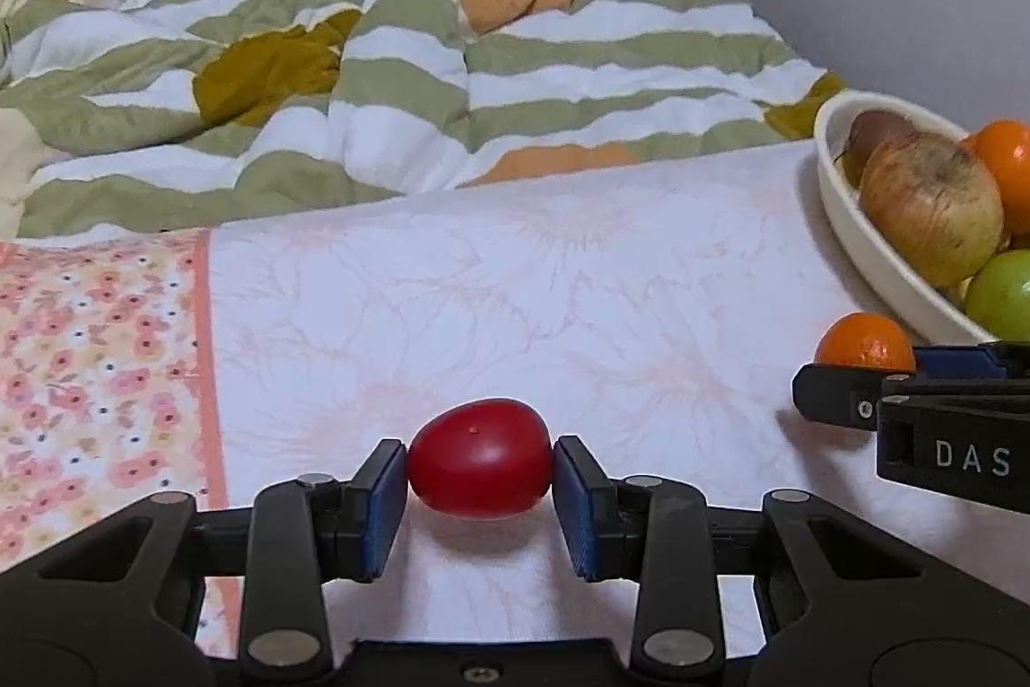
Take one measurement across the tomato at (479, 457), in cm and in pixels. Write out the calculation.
Actual size ≈ 2.8 cm
Endpoints: (477, 400), (483, 519)
Apparent size = √((483 − 477)² + (519 − 400)²) = 119 px
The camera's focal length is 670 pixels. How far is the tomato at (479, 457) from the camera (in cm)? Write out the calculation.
Depth = focal length × actual size / apparent size = 670 × 2.8 / 119 = 15.8 cm
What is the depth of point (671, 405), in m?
0.219
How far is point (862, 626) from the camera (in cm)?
5.9
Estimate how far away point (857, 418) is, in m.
0.172
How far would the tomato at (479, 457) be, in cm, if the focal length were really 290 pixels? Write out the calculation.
Depth = focal length × actual size / apparent size = 290 × 2.8 / 119 = 6.8 cm
